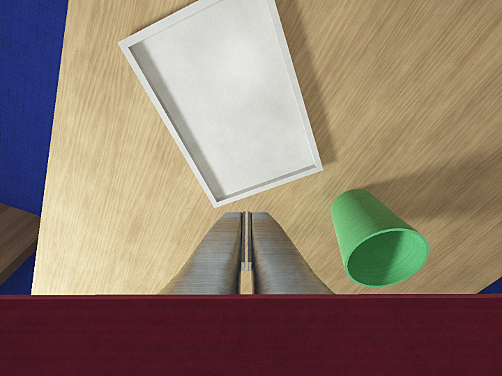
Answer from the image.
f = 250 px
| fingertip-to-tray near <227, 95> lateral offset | Left by 2.1 centimeters |
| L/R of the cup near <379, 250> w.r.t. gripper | Right |
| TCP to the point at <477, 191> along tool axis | 20.4 centimeters |
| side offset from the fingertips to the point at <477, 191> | Right by 31.5 centimeters |
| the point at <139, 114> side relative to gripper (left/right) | Left |
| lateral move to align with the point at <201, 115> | Left by 5.2 centimeters |
